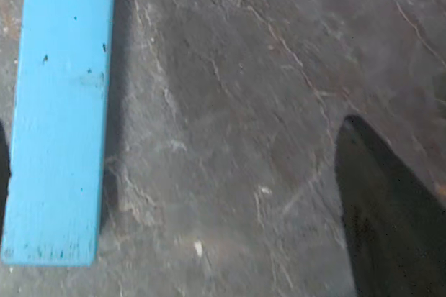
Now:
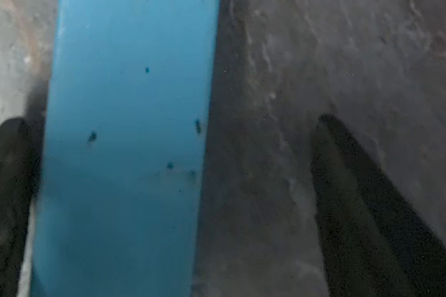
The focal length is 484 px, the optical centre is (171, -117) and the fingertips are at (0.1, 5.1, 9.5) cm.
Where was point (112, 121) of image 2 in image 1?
[56, 48]
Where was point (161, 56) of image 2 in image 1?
[83, 10]
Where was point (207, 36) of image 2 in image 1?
out of view
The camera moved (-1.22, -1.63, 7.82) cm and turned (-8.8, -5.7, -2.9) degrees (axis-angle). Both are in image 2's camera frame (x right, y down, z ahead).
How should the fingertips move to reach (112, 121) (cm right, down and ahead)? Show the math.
Same point in image 1: (56, 48)
Lens distortion: small
Without the rotation = (56, 48) rotated by (8.8, 5.7, 2.9) degrees = (103, -38)
Disparity in y = -38 - 121 = -159 px
Pixels from centre = -38 - (-117) = 79 px
Depth = (focal length × move down - pixels from centre × move ahead) / disparity = (484 × (-1.63) - 79 × 7.82) / (-159) = (-788.92 - 617.78) / (-159) = -1406.7 / (-159) = 8.8 cm
Right of the camera ≈ -1.1 cm
Down from the camera ≈ 4.1 cm
From the fingertips = (right, down, depth) - fingertips = (-1.1, 4.1, 8.8) - (0.1, 5.1, 9.5) = (-1.2, -1.0, -0.7) cm
Is that point where the fingertips would close? maybe
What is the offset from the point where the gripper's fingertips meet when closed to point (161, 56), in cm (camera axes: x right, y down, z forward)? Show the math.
Same point in image 1: (83, 10)
Lens distortion: small
Without the rotation = (83, 10) rotated by (8.8, 5.7, 2.9) degrees = (130, -71)
Disparity in y = -71 - 56 = -127 px
Pixels from centre = -71 - (-117) = 46 px
Depth = (focal length × move down - pixels from centre × move ahead) / disparity = (484 × (-1.63) - 46 × 7.82) / (-127) = (-788.92 - 359.72) / (-127) = -1148.64 / (-127) = 9.0 cm
Right of the camera ≈ -0.2 cm
Down from the camera ≈ 3.0 cm
From the fingertips = (right, down, depth) - fingertips = (-0.2, 3.0, 9.0) - (0.1, 5.1, 9.5) = (-0.3, -2.1, -0.5) cm
Is that point where the fingertips would close? no
